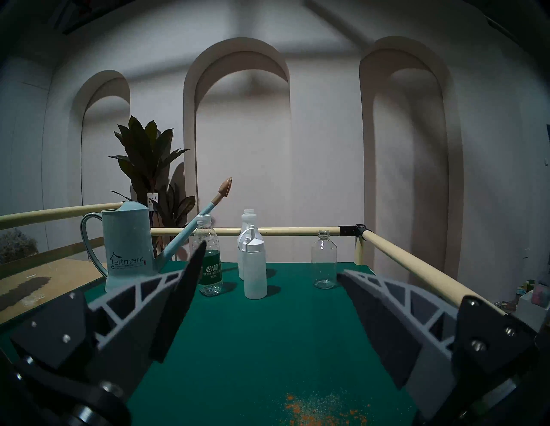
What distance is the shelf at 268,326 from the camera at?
about 35.5 centimetres
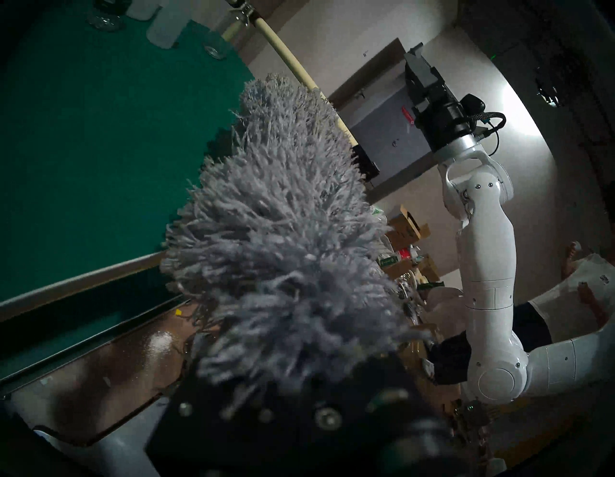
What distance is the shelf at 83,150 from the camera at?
about 16.5 centimetres
